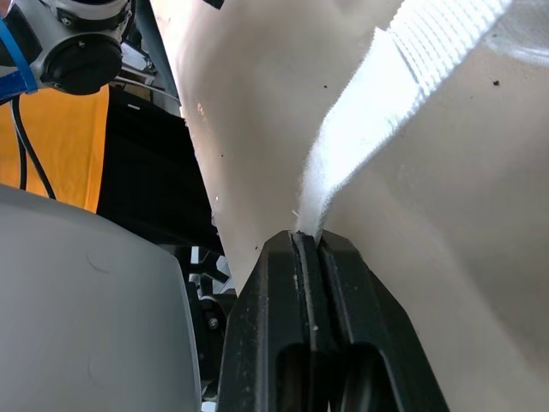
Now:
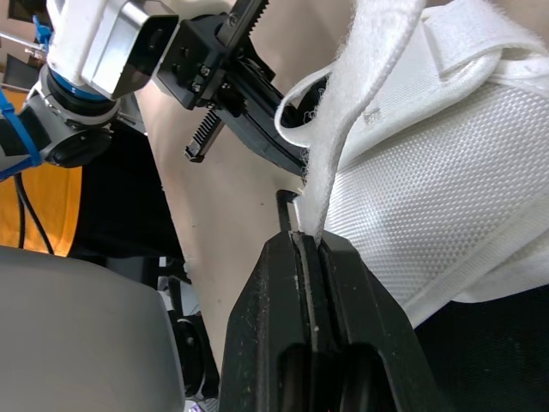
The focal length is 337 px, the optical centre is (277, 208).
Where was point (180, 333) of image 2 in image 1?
[201, 312]
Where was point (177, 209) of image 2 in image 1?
[202, 142]
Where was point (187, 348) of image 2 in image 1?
[209, 331]
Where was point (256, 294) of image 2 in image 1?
on the gripper
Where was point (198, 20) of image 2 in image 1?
out of view
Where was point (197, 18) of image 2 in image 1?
out of view
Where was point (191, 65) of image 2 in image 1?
out of view
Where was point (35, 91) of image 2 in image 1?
out of view
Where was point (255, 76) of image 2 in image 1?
out of view
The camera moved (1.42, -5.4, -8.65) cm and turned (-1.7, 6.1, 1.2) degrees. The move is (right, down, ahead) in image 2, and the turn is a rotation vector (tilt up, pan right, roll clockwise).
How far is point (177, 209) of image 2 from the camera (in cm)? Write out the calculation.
Match in image 1: (202, 142)
Lens distortion: small
Without the rotation = (202, 142) rotated by (1.7, -6.1, -1.2) degrees = (161, 131)
Parallax in y = 131 - 209 = -78 px
Pixels from centre = 131 - 208 = -77 px
Depth = (focal length · move down - pixels from centre · move ahead) / parallax = (337 · (-5.4) - (-77) · (-8.65)) / (-78) = (-1819.8 - 666.05) / (-78) = -2485.85 / (-78) = 31.9 cm
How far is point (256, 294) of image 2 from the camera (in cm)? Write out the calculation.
Match in image 1: it moves with the camera, so can't triangulate
Estimated depth ≈ 6.6 cm
